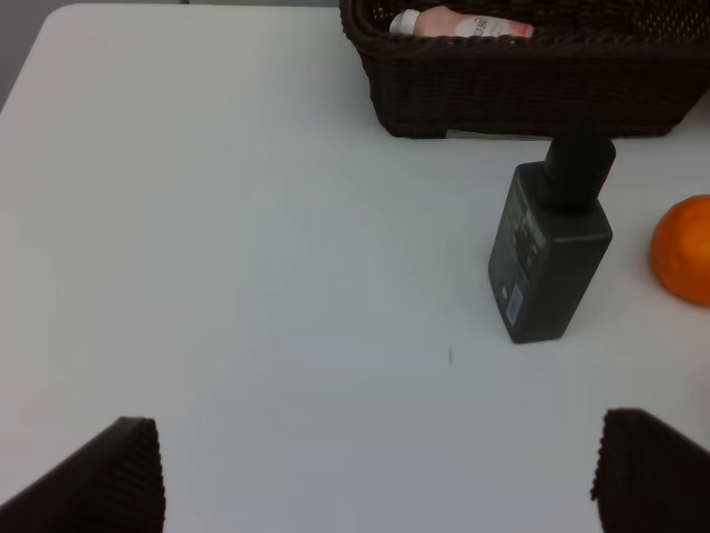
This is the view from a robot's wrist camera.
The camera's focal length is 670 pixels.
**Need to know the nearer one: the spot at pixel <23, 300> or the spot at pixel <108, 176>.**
Should be the spot at pixel <23, 300>.

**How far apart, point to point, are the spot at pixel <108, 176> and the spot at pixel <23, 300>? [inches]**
About 4.9 inches, straight-line.

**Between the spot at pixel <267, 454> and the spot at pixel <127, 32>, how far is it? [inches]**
Looks like 18.1 inches.

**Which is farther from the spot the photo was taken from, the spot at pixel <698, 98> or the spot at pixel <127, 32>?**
The spot at pixel <127, 32>, it's more distant.

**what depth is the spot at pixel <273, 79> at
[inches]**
Depth: 24.1 inches.

